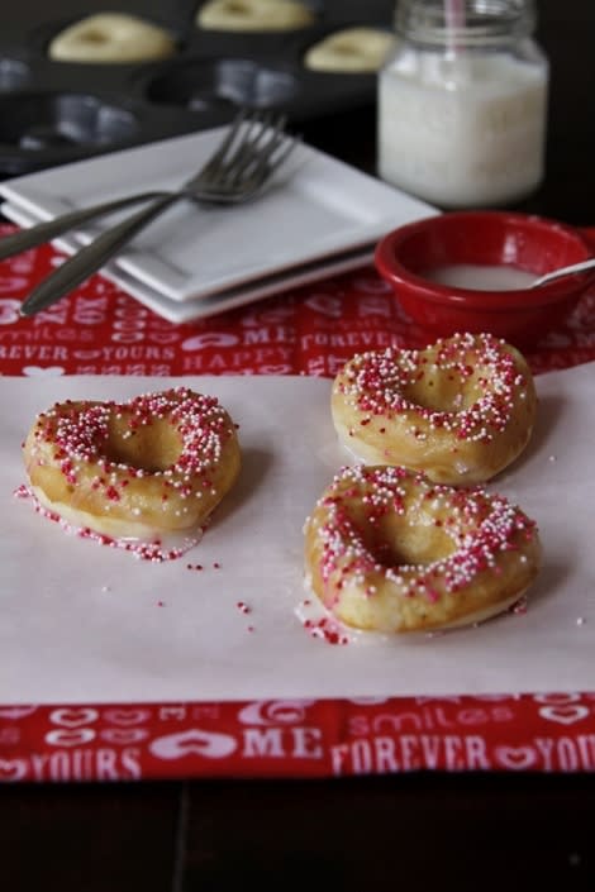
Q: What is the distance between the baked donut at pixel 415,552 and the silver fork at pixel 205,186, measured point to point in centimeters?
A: 29.4 cm.
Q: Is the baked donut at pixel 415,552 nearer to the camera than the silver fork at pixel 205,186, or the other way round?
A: The baked donut.
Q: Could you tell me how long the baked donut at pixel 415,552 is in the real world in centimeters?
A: 7.9 cm.
